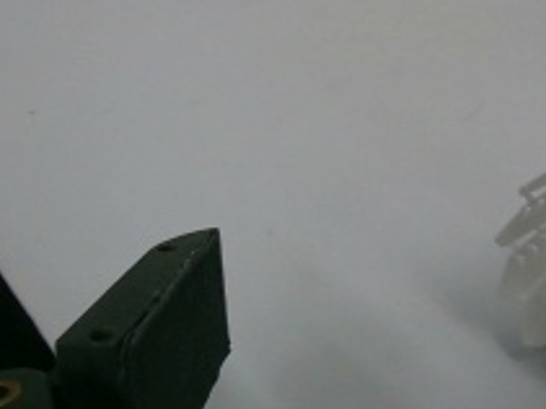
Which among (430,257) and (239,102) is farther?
(239,102)

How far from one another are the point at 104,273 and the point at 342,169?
2.58 inches

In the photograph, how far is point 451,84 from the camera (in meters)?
0.168

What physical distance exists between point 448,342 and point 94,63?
0.154 meters

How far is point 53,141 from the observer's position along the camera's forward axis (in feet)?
0.600

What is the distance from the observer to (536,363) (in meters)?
0.108

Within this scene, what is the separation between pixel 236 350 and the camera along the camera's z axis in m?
0.125

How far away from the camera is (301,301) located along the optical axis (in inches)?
5.11

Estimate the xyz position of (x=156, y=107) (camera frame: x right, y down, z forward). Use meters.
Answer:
(-0.035, -0.030, 0.185)

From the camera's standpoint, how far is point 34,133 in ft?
0.612

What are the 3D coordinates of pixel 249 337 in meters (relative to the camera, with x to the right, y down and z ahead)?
(-0.005, 0.030, 0.127)

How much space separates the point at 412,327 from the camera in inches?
4.71

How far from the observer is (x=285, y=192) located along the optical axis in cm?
15.2

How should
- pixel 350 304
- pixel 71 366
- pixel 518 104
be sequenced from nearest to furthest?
1. pixel 71 366
2. pixel 350 304
3. pixel 518 104

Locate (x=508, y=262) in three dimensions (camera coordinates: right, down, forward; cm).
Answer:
(4.6, 1.1, 10.3)

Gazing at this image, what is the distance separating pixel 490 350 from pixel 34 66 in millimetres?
178

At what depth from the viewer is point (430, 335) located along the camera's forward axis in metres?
0.118

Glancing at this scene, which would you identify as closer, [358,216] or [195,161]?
[358,216]

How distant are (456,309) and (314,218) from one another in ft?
0.143

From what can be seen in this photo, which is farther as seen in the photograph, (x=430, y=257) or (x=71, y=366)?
(x=430, y=257)

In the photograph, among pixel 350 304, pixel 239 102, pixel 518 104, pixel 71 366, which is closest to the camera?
pixel 71 366

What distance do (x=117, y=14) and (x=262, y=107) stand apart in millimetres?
84

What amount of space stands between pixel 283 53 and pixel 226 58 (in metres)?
0.019
